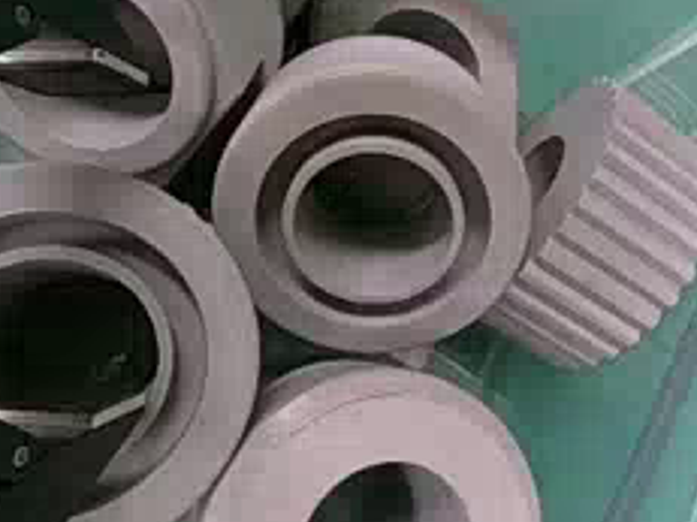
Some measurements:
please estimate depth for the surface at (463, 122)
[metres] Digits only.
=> 0.188
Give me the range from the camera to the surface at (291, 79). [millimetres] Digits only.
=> 189
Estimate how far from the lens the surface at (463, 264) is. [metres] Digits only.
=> 0.210
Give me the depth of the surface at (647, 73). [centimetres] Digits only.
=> 24.5
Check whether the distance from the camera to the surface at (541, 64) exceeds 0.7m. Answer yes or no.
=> no
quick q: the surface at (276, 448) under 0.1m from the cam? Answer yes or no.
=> no
